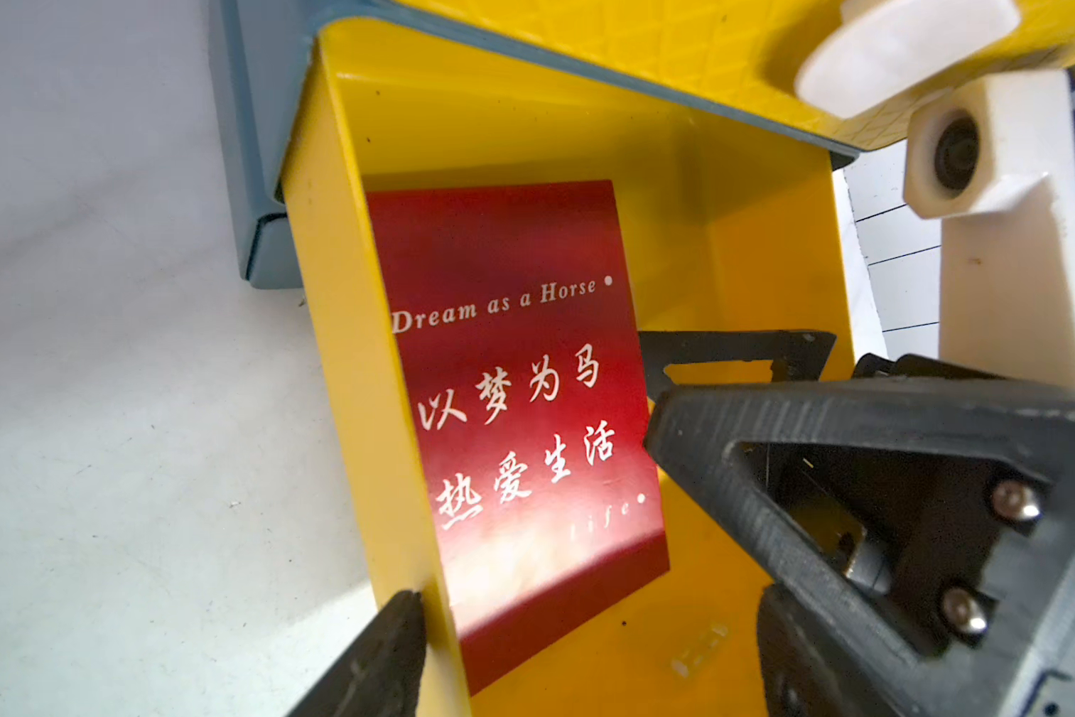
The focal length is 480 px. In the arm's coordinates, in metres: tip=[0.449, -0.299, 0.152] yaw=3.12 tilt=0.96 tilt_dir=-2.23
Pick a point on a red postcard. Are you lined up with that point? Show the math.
Red postcard: at (515, 386)
Spot straight below the gripper: (454, 562)
Error right in the picture ≈ 0.011 m
Error up in the picture ≈ 0.047 m
Picture right, in the arm's axes = (cos(yaw), sin(yaw)) = (cos(3.12), sin(3.12)) = (-1.000, 0.022)
Picture up, in the arm's axes = (-sin(yaw), cos(yaw)) = (-0.022, -1.000)
Move = error right × picture right + error up × picture up = 0.011 × (-1.000, 0.022) + 0.047 × (-0.022, -1.000) = (-0.012, -0.047) m
New position = tip + move = (0.449, -0.299) + (-0.012, -0.047) = (0.437, -0.346) m
Length of the move = √((-0.012)² + (-0.047)²) = 0.049 m
Lined up (within 0.02 m)? 0.049 ≥ 0.02, so no
